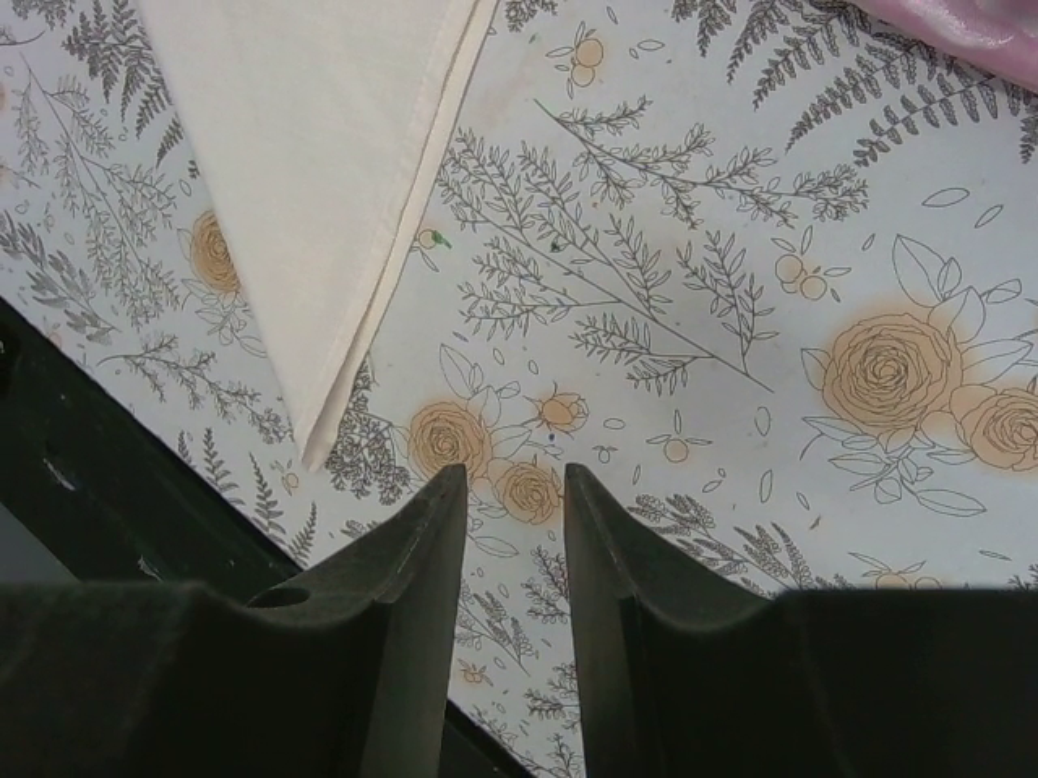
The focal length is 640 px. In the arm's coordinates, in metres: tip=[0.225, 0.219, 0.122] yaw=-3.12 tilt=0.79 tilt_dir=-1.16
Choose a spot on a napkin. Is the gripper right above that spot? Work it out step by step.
Napkin: at (307, 148)
Going straight down, the gripper lands at: (617, 404)
Offset right in the picture ≈ -0.137 m
Offset up in the picture ≈ 0.107 m
Picture right, in the arm's axes = (cos(yaw), sin(yaw)) = (cos(-3.12), sin(-3.12)) = (-1.000, -0.022)
Picture up, in the arm's axes = (-sin(yaw), cos(yaw)) = (0.022, -1.000)
Move = offset right × picture right + offset up × picture up = -0.137 × (-1.000, -0.022) + 0.107 × (0.022, -1.000) = (0.139, -0.104) m
Goal = tip + move = (0.225, 0.219) + (0.139, -0.104) = (0.364, 0.115) m
Distance to move = √(0.139² + (-0.104)²) = 0.174 m
Lined up (within 0.02 m)? 0.174 ≥ 0.02, so no
